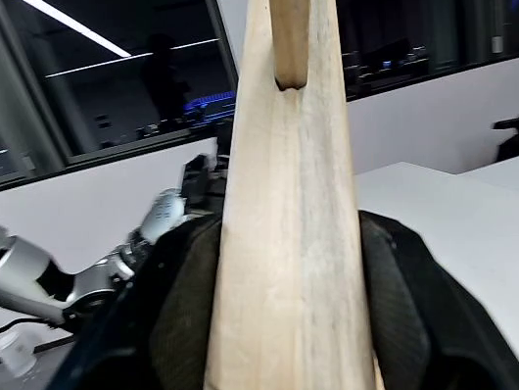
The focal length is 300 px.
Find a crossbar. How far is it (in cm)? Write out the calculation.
Position in the image: (286, 9)
Endpoints: (271, 20), (308, 20)
Apparent span = 308 - 271 = 37 px
Actual span: about 1.1 cm
Distance = focal length * actual span / apparent span = 300 * 1.1 / 37 = 8.9 cm
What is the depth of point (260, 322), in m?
0.076
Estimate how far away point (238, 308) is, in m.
0.078
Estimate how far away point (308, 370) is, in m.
0.070
